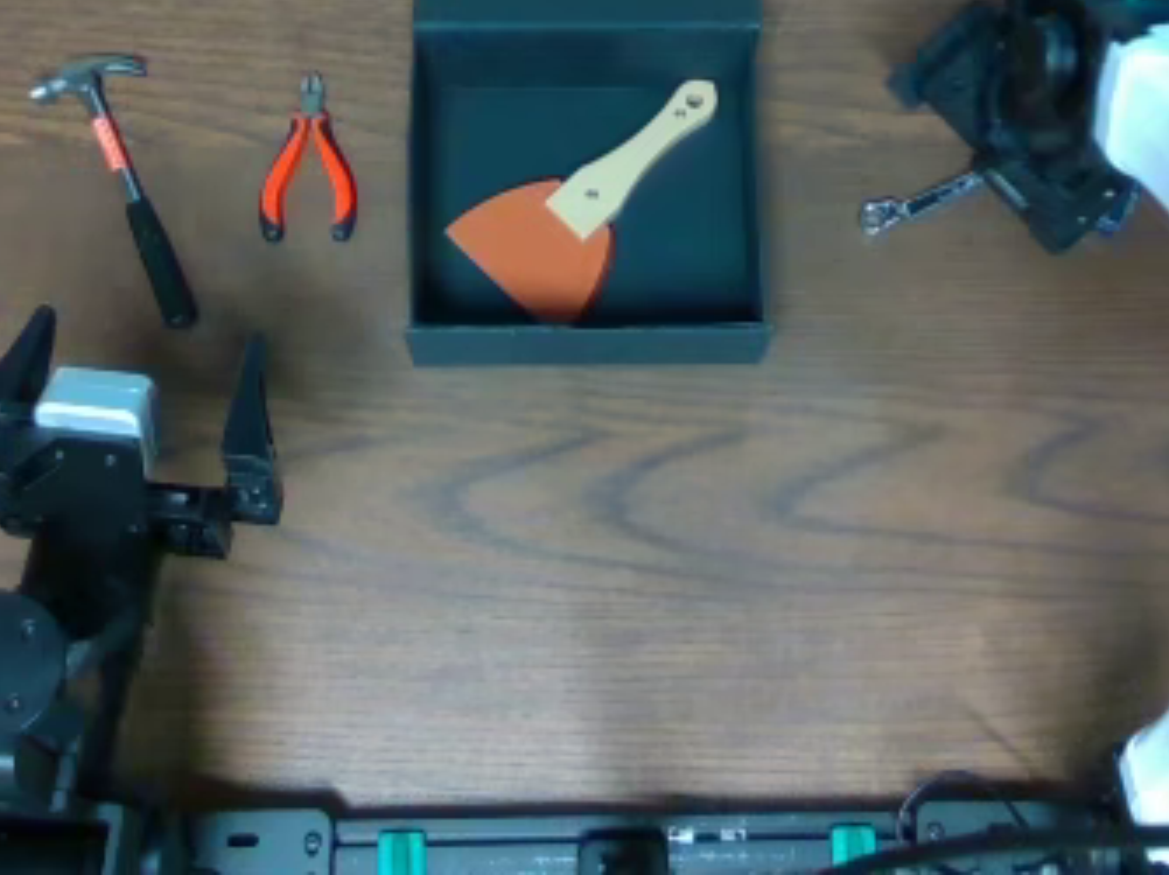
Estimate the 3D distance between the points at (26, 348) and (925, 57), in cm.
48.0
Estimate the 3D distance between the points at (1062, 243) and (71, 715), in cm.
54.1
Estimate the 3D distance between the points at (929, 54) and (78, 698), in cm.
53.1
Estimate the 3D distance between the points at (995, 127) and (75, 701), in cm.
50.6
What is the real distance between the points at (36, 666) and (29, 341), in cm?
18.7
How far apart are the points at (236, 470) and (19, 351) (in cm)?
11.5
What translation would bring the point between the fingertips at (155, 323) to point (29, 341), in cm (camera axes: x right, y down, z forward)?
-5.0, 0.7, -2.7
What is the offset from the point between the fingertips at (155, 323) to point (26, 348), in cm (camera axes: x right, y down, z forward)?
-5.0, 1.0, -3.1
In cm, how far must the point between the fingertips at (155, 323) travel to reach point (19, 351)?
6.3
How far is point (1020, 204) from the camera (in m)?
0.840
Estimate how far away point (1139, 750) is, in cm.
68.3
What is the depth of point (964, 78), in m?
0.838
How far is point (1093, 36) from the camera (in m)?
0.644
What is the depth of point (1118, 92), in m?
0.633
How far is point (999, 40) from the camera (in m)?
0.841
